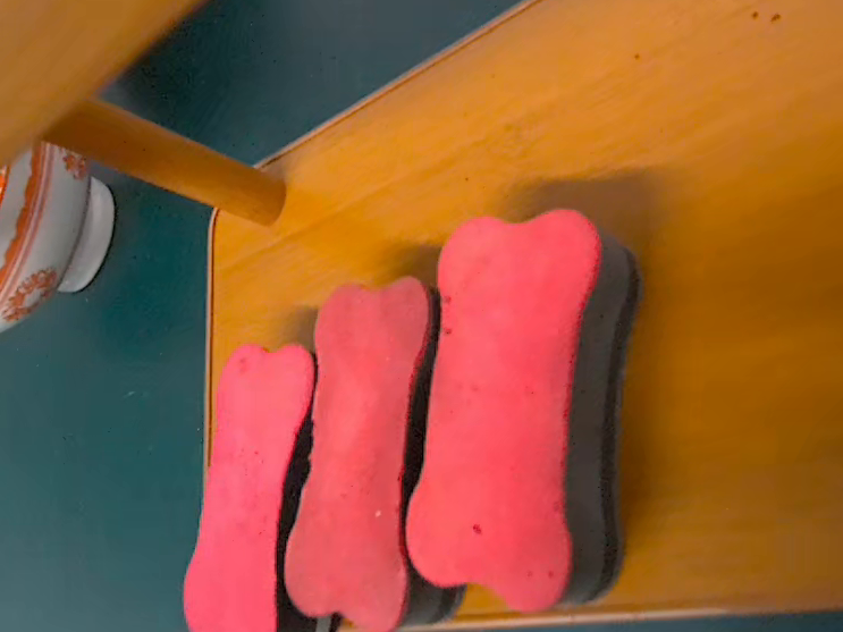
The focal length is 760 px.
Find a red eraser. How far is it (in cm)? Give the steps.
Pixel: (511, 511)
Endpoints: (429, 404), (616, 415)
Span in pixels = √((616 − 429)² + (415 − 404)²) = 187 px
Actual span ≈ 3.6 cm
Distance from the camera = focal length × actual span ÷ span in pixels = 760 × 3.6 ÷ 187 = 14.6 cm
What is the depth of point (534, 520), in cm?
13.8
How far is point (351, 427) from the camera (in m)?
0.173
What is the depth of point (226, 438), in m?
0.201
